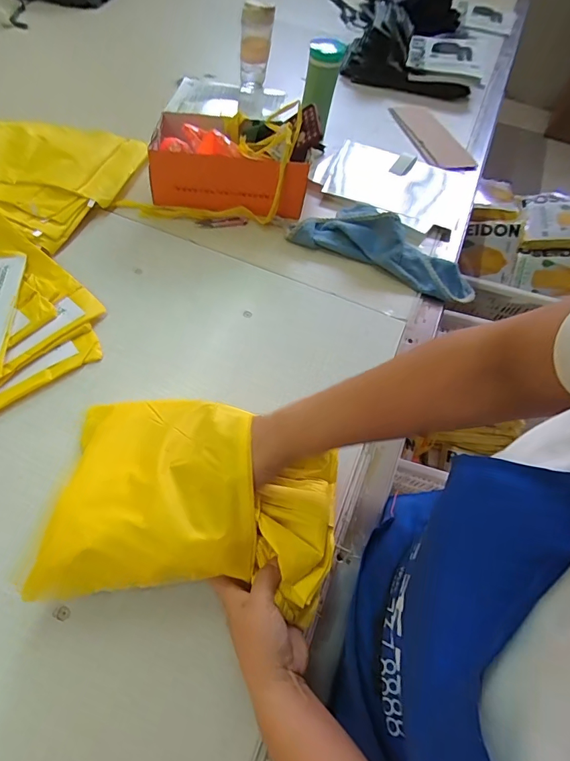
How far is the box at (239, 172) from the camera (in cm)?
81.0
